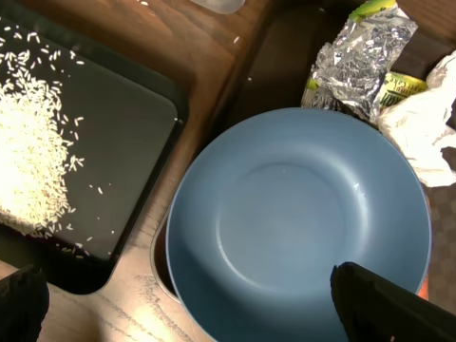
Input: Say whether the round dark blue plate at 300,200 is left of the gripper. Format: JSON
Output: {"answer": false}
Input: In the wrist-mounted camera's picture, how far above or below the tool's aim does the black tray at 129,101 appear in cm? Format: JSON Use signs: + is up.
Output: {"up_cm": 1}
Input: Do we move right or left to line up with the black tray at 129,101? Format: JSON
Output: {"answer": "left"}
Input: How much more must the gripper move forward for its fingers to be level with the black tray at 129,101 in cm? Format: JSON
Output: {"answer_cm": 20}
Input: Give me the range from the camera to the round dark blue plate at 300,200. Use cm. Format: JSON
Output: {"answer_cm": 28}
